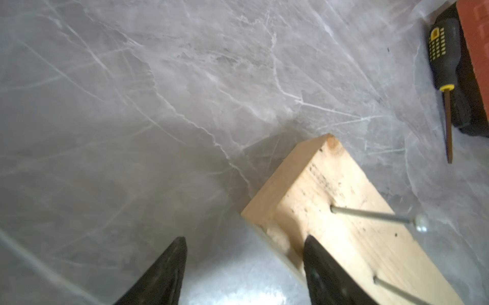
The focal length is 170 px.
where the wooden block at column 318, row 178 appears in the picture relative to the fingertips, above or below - above
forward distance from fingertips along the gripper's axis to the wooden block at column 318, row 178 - 3 centimetres
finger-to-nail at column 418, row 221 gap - 8 centimetres
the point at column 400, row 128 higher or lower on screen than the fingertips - higher
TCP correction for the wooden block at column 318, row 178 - 5 centimetres to the right and 2 centimetres up
